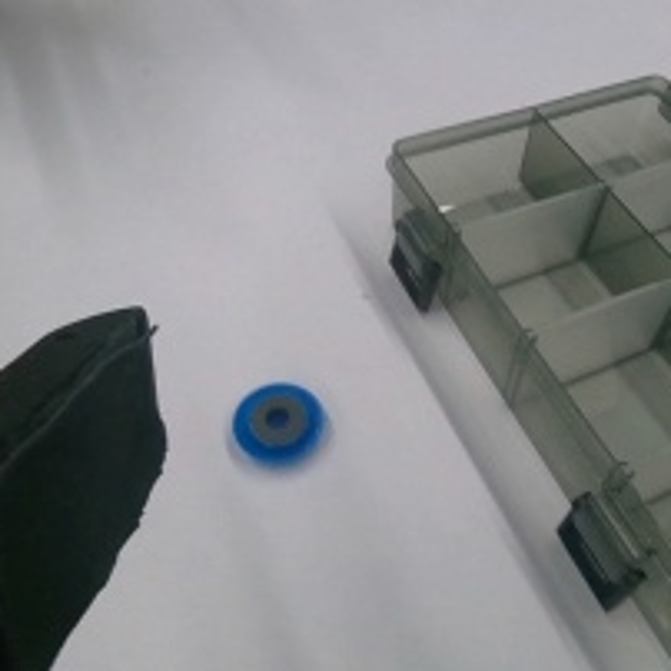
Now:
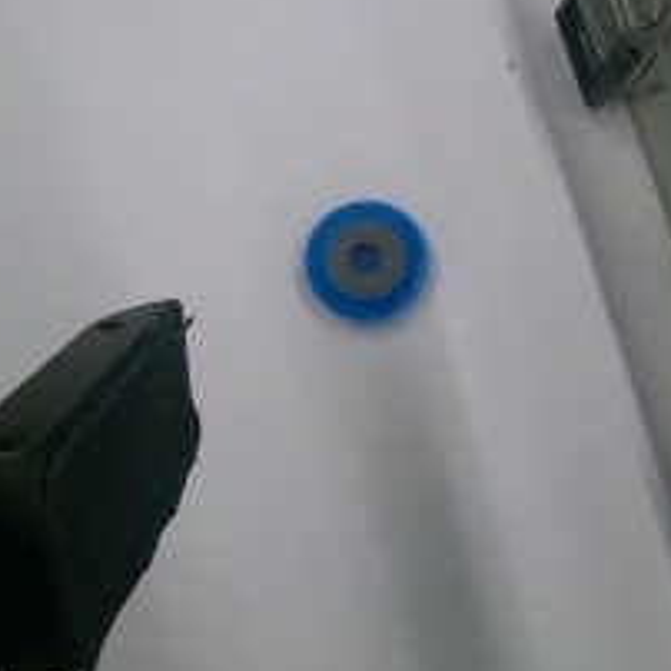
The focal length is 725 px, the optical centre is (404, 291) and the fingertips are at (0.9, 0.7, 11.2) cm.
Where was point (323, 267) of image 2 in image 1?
[247, 428]
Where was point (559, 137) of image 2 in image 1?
[405, 334]
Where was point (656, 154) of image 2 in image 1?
[473, 338]
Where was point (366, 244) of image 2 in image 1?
[277, 409]
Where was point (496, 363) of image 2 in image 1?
[384, 483]
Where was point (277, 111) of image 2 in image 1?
[204, 337]
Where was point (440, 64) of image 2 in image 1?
[316, 298]
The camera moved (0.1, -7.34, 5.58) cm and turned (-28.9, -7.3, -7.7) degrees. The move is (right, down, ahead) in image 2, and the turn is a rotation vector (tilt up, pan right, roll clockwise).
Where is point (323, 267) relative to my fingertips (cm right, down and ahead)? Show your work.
Match in image 1: (247, 428)
Lens distortion: small
Corrected for the turn = (247, 428) rotated by (28.9, 7.3, 7.7) degrees = (347, 37)
Disparity in y = 37 - 267 = -230 px
Pixels from centre = 37 - 291 = -254 px
Depth = (focal length * move down - pixels from centre * move ahead) / disparity = (725 * (-7.34) - (-254) * 5.58) / (-230) = (-5321.5 - (-1417.32)) / (-230) = -3904.18 / (-230) = 17.0 cm
Right of the camera = (x - centre x) * depth / focal length = (323 - 404) * 17.0 / 725 = -1.9 cm
Down from the camera = (y - centre y) * depth / focal length = (267 - 291) * 17.0 / 725 = -0.6 cm
From the fingertips = (right, down, depth) - fingertips = (-1.9, -0.6, 17.0) - (0.9, 0.7, 11.2) = (-2.8, -1.3, 5.8) cm
Between the fingers? no
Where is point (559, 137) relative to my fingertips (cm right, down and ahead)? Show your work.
Match in image 1: (405, 334)
Lens distortion: small
Corrected for the turn = (405, 334) rotated by (28.9, 7.3, 7.7) degrees = (525, -49)
Disparity in y = -49 - 137 = -186 px
Pixels from centre = -49 - 291 = -340 px
Depth = (focal length * move down - pixels from centre * move ahead) / disparity = (725 * (-7.34) - (-340) * 5.58) / (-186) = (-5321.5 - (-1897.2)) / (-186) = -3424.3 / (-186) = 18.4 cm
Right of the camera = (x - centre x) * depth / focal length = (559 - 404) * 18.4 / 725 = 3.9 cm
Down from the camera = (y - centre y) * depth / focal length = (137 - 291) * 18.4 / 725 = -3.9 cm
From the fingertips = (right, down, depth) - fingertips = (3.9, -3.9, 18.4) - (0.9, 0.7, 11.2) = (3.0, -4.6, 7.2) cm
Between the fingers? no
